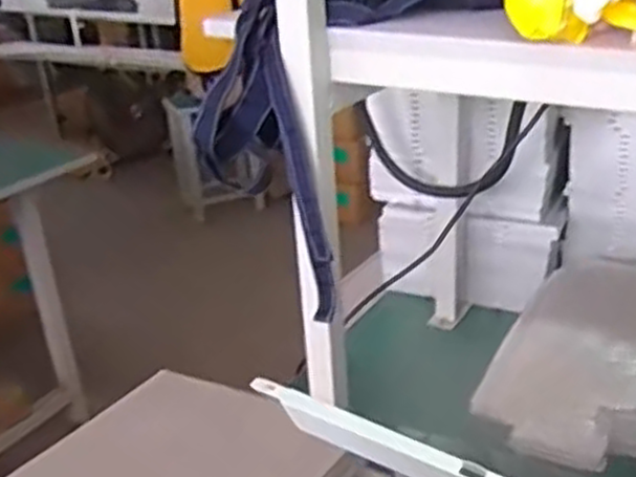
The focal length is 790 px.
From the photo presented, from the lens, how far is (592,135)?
3.397 feet

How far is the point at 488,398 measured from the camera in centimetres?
76.4

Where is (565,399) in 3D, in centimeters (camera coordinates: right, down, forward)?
(23.9, 15.6, 73.7)

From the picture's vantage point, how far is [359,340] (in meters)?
1.153

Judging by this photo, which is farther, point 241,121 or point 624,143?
point 624,143

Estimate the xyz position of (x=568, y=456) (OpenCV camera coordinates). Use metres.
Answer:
(0.269, 0.235, 0.818)

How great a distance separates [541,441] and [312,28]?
49.5 cm

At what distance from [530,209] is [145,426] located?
557 mm

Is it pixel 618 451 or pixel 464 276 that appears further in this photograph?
pixel 464 276

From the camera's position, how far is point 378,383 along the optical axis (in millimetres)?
1146

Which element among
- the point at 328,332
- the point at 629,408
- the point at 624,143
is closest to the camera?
the point at 629,408

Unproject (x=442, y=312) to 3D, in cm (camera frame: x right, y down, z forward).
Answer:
(17.9, 10.7, 111.9)

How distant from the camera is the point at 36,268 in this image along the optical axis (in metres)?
2.089

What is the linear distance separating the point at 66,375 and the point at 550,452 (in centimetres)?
157.6

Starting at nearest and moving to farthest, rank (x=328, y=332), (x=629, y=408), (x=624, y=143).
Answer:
(x=629, y=408), (x=328, y=332), (x=624, y=143)

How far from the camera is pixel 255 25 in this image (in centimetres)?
71.1

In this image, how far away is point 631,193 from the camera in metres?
1.036

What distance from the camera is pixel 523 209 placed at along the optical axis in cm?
105.3

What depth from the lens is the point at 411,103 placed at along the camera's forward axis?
3.476ft

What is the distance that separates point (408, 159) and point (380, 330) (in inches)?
9.85

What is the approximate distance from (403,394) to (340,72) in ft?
1.862

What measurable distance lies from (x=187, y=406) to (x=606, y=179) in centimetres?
61.5

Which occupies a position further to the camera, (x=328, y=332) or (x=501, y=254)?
(x=501, y=254)
